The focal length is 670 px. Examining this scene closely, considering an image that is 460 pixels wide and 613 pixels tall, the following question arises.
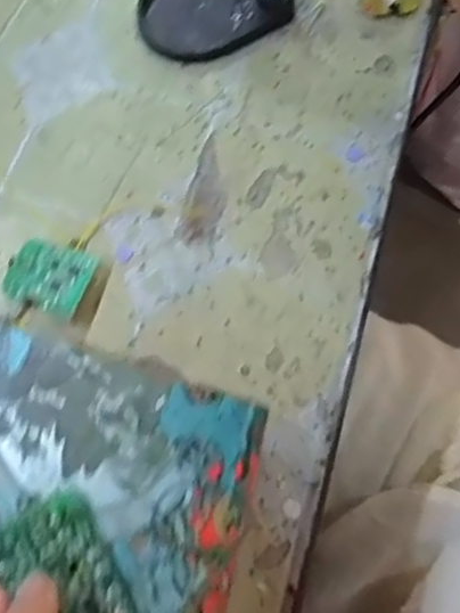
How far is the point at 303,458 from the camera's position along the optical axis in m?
0.330

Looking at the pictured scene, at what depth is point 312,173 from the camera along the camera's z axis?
14.31 inches

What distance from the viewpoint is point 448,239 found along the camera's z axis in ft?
3.540

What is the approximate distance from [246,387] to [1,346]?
125 mm

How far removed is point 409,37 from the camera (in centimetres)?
38.7

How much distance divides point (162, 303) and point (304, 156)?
11.1cm

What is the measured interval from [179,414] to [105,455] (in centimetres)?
2.7

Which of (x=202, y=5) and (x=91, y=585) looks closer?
(x=91, y=585)

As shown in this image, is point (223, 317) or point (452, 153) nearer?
point (223, 317)

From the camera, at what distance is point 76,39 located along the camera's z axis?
0.382m

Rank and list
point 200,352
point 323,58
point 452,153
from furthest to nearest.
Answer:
point 452,153 > point 323,58 > point 200,352

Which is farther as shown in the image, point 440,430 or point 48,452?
point 440,430

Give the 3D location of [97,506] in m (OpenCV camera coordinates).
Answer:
(-0.043, 0.061, 0.234)

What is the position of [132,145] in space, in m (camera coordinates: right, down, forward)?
(-0.054, -0.090, 0.366)

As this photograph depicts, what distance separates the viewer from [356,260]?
35.6 centimetres

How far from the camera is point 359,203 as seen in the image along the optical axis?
0.361 m

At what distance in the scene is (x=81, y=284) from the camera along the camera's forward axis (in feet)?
1.103

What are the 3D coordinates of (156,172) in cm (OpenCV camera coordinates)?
(-4.0, -7.4, 36.2)

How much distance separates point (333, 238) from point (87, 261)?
0.127 metres

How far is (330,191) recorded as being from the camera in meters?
0.360

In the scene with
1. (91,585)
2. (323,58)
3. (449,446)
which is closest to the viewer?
(91,585)

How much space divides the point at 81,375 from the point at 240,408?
2.21 inches

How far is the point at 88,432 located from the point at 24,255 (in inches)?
5.49
